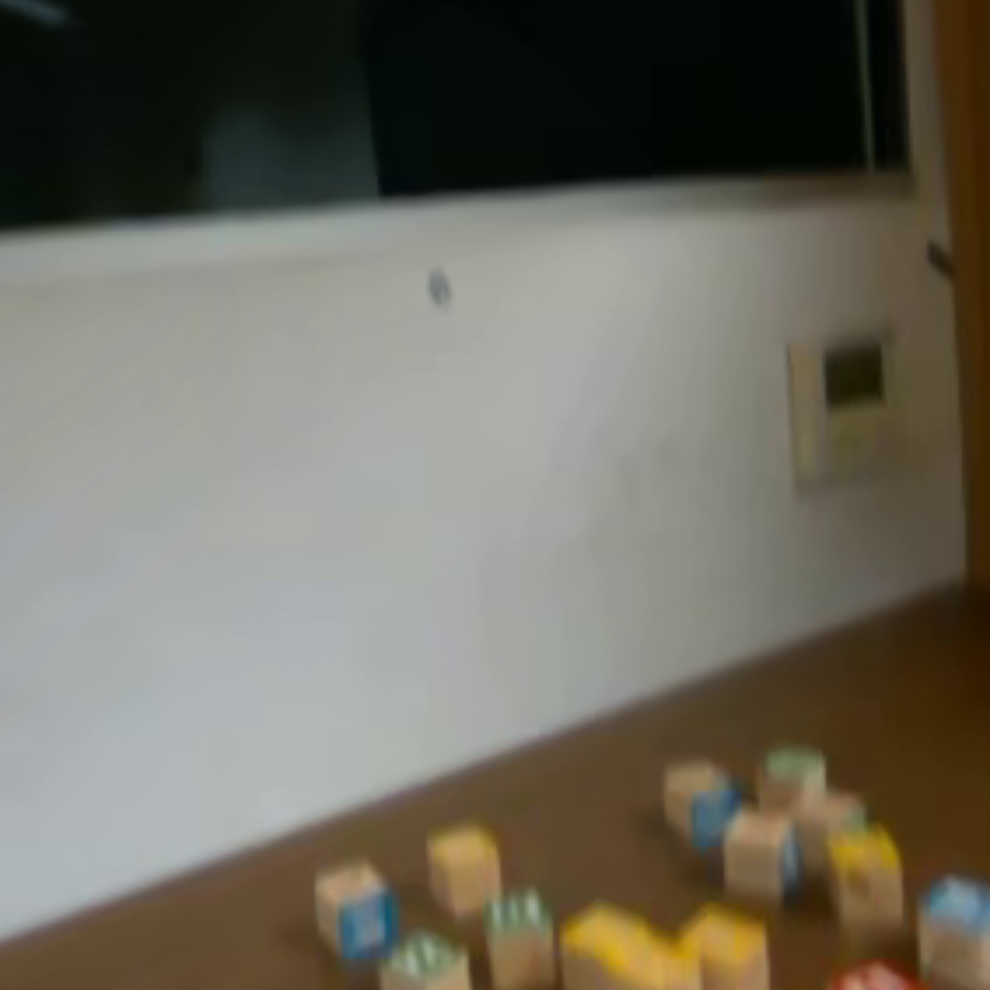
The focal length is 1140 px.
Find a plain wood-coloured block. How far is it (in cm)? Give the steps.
Pixel: (463, 851)
Endpoints: (465, 827), (465, 914)
Apparent size = 914 - 827 = 87 px
True size ≈ 4.6 cm
Depth = focal length · true size / apparent size = 1140 · 4.6 / 87 = 60.3 cm
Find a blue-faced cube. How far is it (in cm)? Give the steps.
Pixel: (967, 907)
Endpoints: (967, 879), (967, 988)
Apparent size = 988 - 879 = 109 px
True size ≈ 4.7 cm
Depth = focal length · true size / apparent size = 1140 · 4.7 / 109 = 49.2 cm
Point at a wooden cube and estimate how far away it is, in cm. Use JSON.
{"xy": [421, 974], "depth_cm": 51.7}
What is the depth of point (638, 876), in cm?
63.8
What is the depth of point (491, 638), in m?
0.81
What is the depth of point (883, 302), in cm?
104.2
